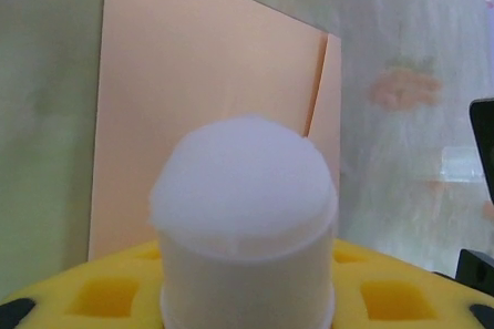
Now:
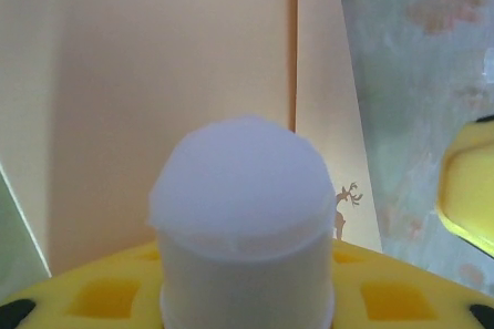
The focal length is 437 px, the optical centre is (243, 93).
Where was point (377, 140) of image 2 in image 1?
hidden
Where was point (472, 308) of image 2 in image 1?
on the gripper
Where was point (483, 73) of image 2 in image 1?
[441, 172]
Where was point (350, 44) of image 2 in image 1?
hidden
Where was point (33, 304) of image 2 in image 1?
on the gripper
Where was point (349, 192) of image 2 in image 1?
out of view
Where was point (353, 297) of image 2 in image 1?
on the gripper
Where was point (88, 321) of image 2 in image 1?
on the gripper
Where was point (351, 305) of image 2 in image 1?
on the gripper
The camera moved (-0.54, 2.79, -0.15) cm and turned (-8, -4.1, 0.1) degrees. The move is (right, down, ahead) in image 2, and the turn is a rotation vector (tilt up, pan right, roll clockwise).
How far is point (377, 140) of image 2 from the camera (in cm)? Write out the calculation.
In image 1: hidden, so can't triangulate
Depth by eye ~ 17.7 cm
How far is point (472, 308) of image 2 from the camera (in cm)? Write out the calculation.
In image 1: it moves with the camera, so can't triangulate
Depth by eye ~ 6.3 cm
